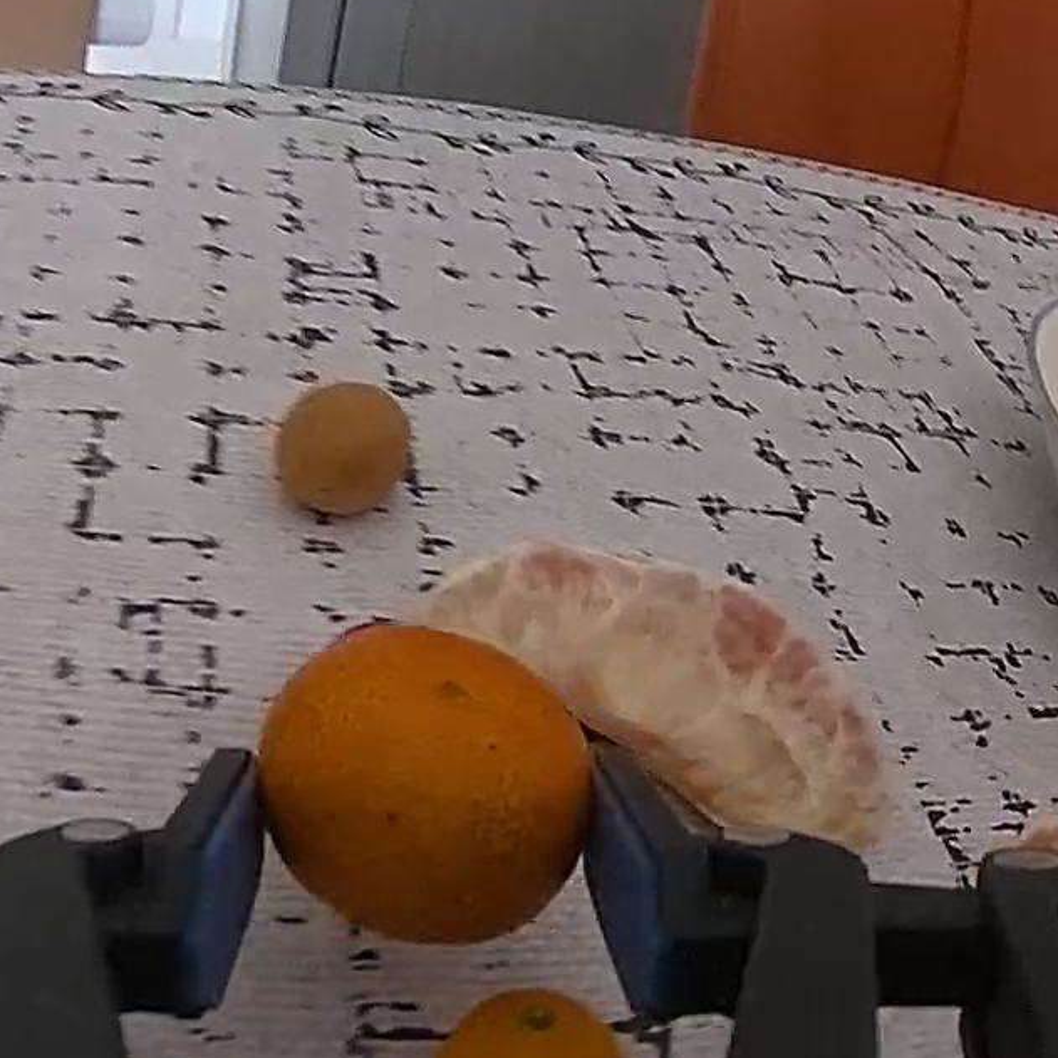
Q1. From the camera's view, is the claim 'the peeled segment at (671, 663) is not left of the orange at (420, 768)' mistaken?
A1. no

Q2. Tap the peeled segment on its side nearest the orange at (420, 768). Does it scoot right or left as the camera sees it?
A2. right

